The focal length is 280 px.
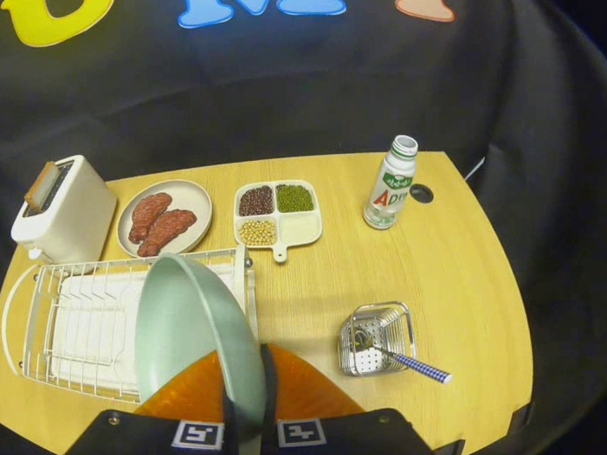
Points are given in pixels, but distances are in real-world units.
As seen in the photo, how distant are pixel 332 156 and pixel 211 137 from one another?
11.69 inches

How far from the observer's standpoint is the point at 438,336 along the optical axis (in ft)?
1.281

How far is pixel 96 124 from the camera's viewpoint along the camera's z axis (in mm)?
507

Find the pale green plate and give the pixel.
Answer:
[189,328]

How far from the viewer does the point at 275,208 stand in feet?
1.727

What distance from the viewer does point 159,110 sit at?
21.19 inches

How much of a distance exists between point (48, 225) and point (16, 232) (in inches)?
3.40

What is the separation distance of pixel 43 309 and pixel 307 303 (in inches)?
20.60

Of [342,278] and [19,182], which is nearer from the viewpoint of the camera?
[342,278]

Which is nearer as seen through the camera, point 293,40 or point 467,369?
point 467,369

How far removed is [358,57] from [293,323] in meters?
0.633

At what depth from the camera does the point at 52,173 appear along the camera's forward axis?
0.368 m

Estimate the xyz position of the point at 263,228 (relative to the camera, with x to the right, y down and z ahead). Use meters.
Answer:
(-0.070, 0.002, 0.498)

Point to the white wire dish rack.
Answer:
(72, 328)

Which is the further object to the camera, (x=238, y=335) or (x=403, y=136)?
(x=403, y=136)

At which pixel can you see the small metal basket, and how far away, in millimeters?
(377, 338), 376 millimeters

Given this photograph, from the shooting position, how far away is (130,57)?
0.405 meters

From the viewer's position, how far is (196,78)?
0.499m

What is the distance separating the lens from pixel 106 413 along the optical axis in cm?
5.3

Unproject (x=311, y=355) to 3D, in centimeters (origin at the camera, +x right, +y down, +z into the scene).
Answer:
(1.8, 21.1, 37.2)
